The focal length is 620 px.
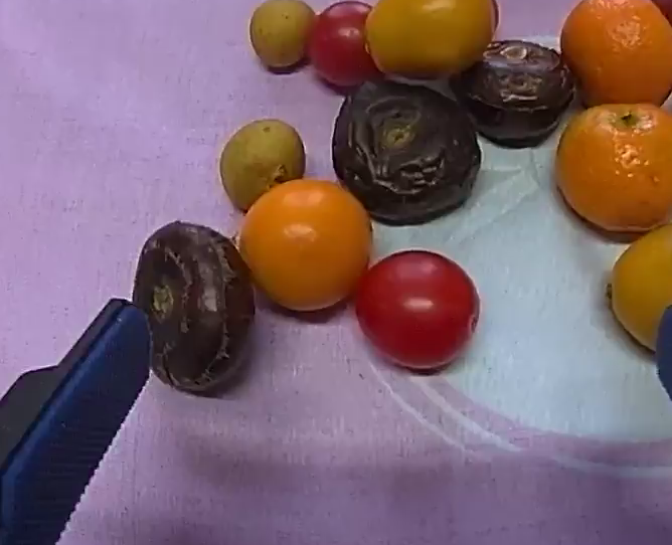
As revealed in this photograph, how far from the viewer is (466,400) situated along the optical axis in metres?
0.16

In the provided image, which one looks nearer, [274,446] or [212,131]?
[274,446]

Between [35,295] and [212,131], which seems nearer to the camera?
[35,295]

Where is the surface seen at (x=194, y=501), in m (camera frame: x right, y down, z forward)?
(-0.037, 0.061, 0.153)

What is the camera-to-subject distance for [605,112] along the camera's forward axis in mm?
167

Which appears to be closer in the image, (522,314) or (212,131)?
(522,314)

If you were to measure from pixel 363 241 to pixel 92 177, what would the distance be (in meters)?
0.11

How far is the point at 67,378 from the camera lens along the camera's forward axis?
0.09m

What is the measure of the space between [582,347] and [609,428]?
0.082ft

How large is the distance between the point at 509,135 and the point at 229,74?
10.7 cm

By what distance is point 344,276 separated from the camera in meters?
0.16

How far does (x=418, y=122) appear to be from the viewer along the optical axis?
0.592 feet

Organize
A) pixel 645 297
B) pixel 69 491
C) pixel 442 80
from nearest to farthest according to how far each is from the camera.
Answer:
pixel 69 491, pixel 645 297, pixel 442 80

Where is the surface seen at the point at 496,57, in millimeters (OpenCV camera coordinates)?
(53, -70, 191)

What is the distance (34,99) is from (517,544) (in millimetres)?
230

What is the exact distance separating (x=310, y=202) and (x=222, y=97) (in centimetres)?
8.4

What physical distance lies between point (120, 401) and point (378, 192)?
0.328ft

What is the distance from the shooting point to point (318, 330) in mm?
173

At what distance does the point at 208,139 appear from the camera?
0.21m

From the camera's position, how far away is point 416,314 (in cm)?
14.8

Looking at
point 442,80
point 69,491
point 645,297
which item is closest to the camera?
point 69,491

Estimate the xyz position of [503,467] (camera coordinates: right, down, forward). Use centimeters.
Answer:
(4.1, 5.2, 15.0)

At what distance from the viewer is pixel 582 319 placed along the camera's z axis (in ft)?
0.55
